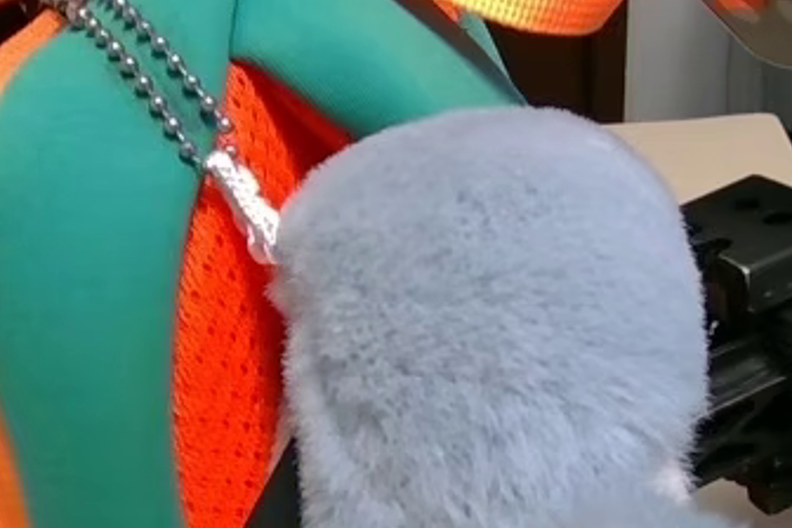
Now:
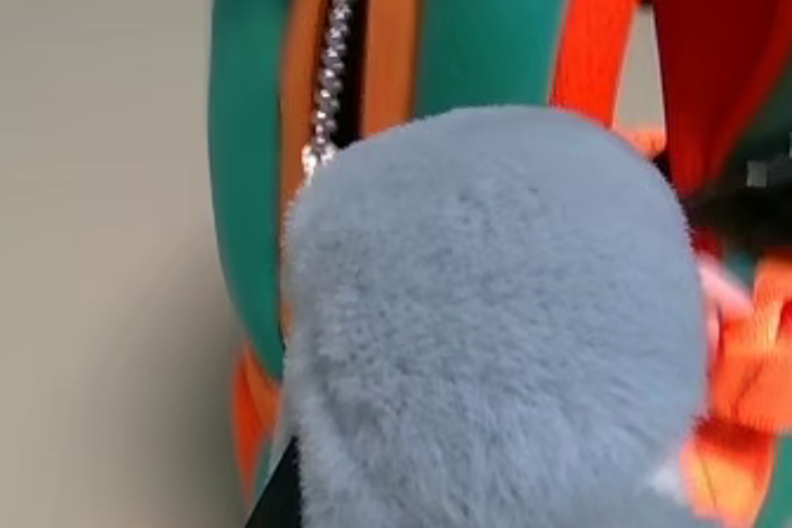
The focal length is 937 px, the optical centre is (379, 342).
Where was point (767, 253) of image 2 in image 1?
out of view
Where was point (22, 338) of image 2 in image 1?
out of view
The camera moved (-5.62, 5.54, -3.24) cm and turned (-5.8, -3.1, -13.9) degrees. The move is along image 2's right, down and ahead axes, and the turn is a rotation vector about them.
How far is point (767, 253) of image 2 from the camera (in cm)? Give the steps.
Same point in image 1: out of view, so can't triangulate
Estimated depth ≈ 23.5 cm
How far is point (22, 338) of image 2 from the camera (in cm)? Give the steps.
Same point in image 1: out of view, so can't triangulate
Estimated depth ≈ 36.8 cm
